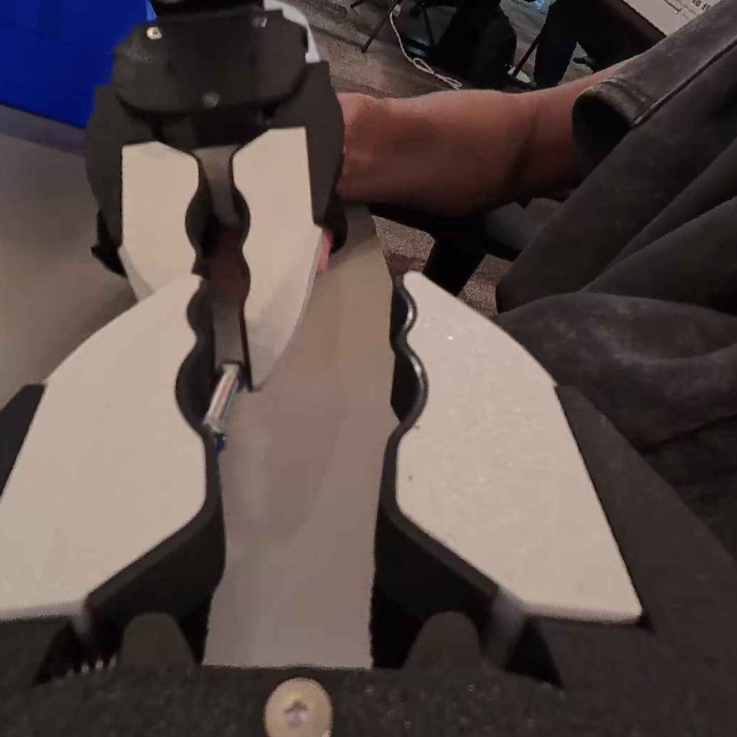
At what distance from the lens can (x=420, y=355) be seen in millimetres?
100

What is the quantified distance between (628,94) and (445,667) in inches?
16.03

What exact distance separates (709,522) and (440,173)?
0.270m

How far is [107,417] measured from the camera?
0.270ft

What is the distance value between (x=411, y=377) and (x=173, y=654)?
0.055 meters

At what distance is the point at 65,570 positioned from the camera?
0.063m

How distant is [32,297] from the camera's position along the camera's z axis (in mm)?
240

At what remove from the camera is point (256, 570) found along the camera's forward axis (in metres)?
0.220

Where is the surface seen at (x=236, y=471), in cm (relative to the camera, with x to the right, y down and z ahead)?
(-5.7, 4.2, 24.0)

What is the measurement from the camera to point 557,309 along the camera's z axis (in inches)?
13.11

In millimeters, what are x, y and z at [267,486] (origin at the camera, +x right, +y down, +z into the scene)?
(-45, 49, 242)

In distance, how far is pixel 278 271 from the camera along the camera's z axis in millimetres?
173

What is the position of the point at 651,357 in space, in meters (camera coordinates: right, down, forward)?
(0.136, -0.007, 0.298)

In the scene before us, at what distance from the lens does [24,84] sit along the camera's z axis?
0.961 ft

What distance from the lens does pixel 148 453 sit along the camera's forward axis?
0.078 metres
